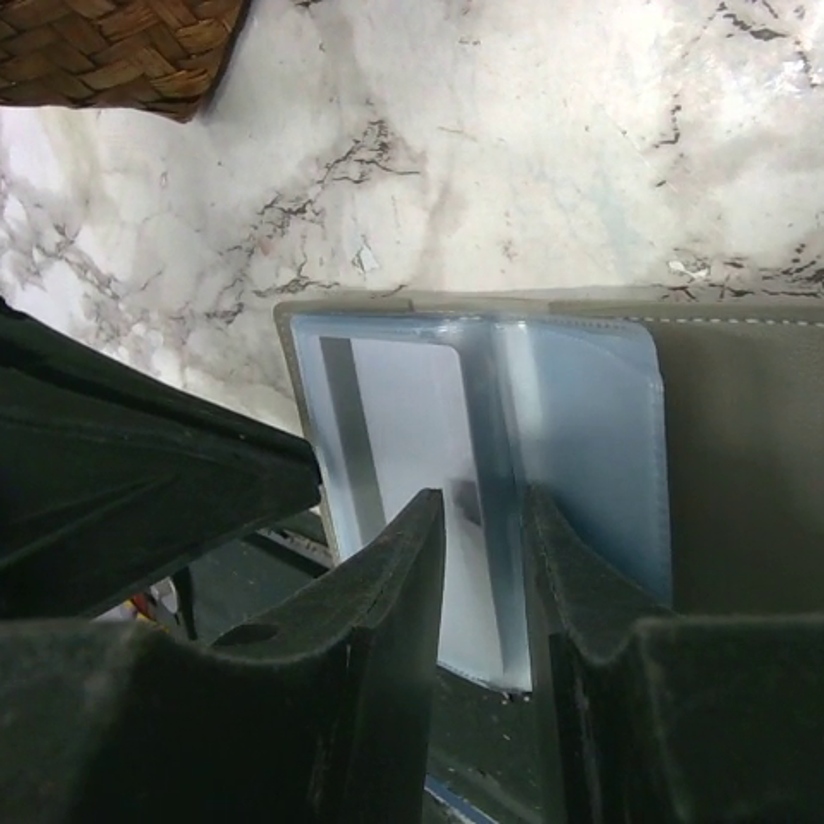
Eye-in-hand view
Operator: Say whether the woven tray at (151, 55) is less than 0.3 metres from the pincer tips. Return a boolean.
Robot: True
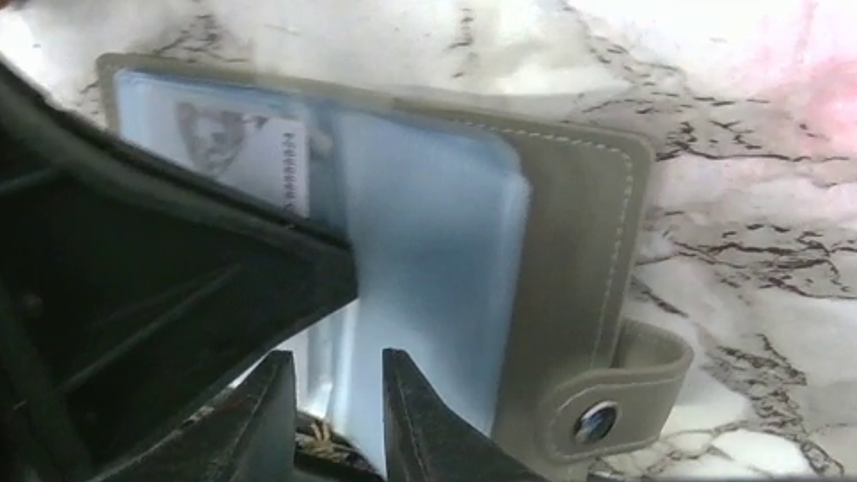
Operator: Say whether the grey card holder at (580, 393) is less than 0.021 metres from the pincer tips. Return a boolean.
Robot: False
